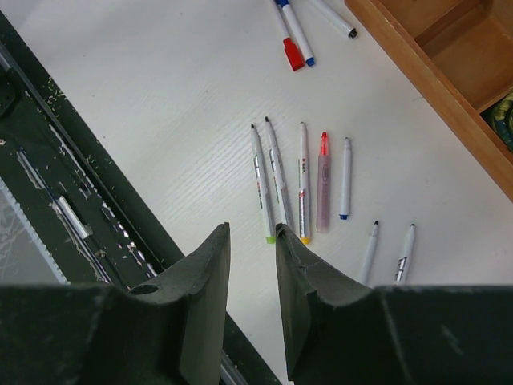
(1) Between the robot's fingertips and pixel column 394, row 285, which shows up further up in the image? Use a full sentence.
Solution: The robot's fingertips are further up in the image.
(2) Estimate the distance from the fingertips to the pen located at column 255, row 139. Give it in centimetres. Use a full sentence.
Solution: The pen located at column 255, row 139 lies roughly 21.3 cm from the fingertips.
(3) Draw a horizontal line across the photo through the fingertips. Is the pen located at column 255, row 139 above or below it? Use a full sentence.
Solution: The pen located at column 255, row 139 appears above the fingertips in the photo.
